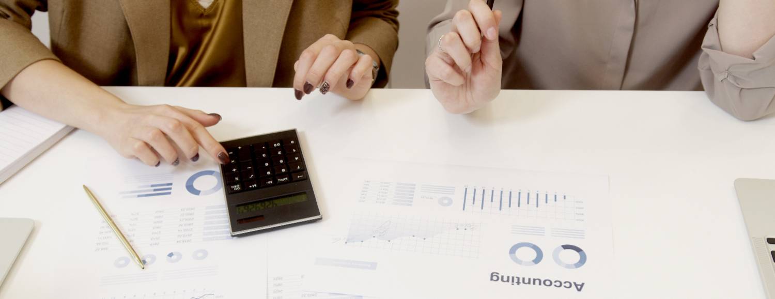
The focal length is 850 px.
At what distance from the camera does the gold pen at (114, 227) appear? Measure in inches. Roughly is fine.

Approximately 33 inches

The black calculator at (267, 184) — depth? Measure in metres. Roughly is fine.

Approximately 0.88 metres

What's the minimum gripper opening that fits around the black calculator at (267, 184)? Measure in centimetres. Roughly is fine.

Approximately 9 centimetres

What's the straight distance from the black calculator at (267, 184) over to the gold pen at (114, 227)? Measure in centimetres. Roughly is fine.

Approximately 16 centimetres

